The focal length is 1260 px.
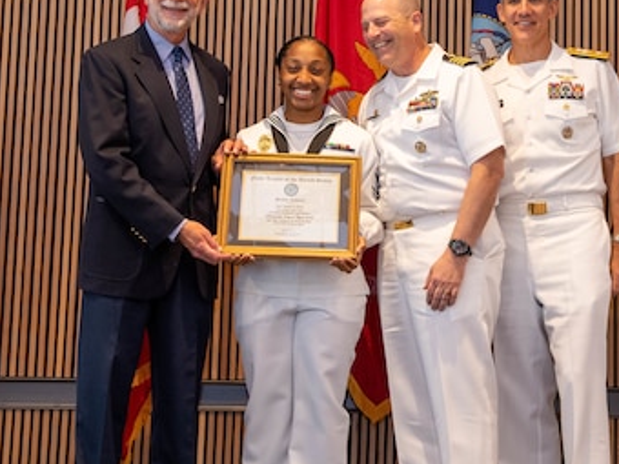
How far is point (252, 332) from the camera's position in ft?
13.0

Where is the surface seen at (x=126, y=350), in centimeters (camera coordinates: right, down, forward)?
(-54, 35, 384)

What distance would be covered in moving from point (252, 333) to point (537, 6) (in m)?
1.41

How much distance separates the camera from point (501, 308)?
4049 mm

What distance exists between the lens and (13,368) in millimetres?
4942

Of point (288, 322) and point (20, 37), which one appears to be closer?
point (288, 322)

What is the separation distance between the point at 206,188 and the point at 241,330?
46cm

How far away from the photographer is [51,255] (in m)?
4.98

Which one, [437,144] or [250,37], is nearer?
[437,144]

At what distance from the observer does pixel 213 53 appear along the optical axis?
5.03 metres

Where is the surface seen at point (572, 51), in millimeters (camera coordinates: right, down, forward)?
(889, -609, 4186)

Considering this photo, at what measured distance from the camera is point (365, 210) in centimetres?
405

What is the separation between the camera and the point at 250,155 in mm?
3923

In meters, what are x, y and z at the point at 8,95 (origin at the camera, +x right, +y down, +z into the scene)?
(-1.18, -0.54, 5.05)

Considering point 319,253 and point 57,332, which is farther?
point 57,332

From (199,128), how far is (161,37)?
0.32 m

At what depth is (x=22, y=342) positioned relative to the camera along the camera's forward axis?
495 cm

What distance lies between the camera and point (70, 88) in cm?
504

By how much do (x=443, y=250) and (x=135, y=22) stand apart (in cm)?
159

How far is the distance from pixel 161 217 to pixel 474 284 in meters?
0.96

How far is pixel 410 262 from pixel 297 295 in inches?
14.4
